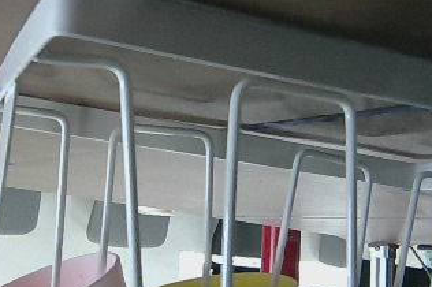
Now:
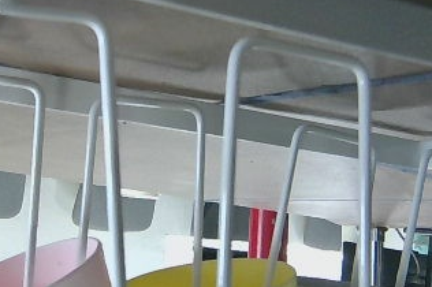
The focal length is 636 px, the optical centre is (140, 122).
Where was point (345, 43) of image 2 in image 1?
[328, 86]
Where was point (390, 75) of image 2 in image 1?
[378, 107]
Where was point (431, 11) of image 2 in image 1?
[404, 57]
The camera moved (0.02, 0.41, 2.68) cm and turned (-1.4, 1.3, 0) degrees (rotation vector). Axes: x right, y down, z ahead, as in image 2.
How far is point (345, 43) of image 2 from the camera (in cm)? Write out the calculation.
Same point in image 1: (328, 86)
Lens distortion: small
Without the rotation = (328, 86) rotated by (1.4, -1.3, 0) degrees = (313, 71)
Parallax in x = 313 − 345 = -32 px
Pixels from centre = 313 − 140 = 173 px
Depth = (focal length × move right − pixels from centre × move ahead) / parallax = (636 × 0.02 − 173 × 2.68) / (-32) = (12.72 − 463.64) / (-32) = -450.92 / (-32) = 14.1 cm
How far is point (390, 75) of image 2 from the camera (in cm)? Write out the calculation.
Same point in image 1: (378, 107)
Lens distortion: small
Without the rotation = (378, 107) rotated by (1.4, -1.3, 0) degrees = (362, 92)
Parallax in x = 362 − 390 = -28 px
Pixels from centre = 362 − 140 = 222 px
Depth = (focal length × move right − pixels from centre × move ahead) / parallax = (636 × 0.02 − 222 × 2.68) / (-28) = (12.72 − 594.96) / (-28) = -582.24 / (-28) = 20.8 cm
